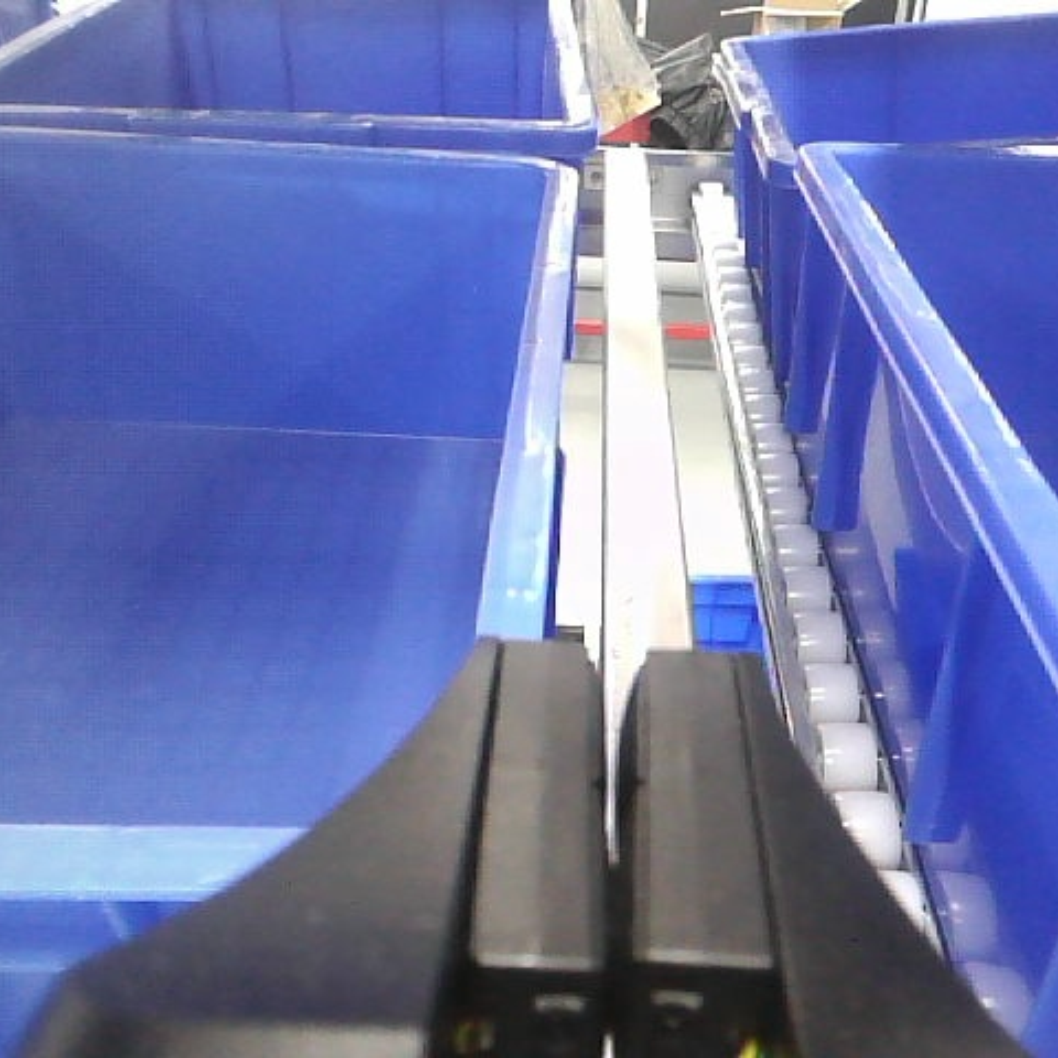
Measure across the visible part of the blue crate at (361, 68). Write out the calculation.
Physical span ≈ 33.7 cm
Edge pixels: (11, 47), (585, 83)
Span in pixels = √((585 - 11)² + (83 - 47)²) = 575 px
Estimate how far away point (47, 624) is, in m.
0.462
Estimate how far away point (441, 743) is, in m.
0.096
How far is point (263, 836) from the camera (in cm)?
18.5
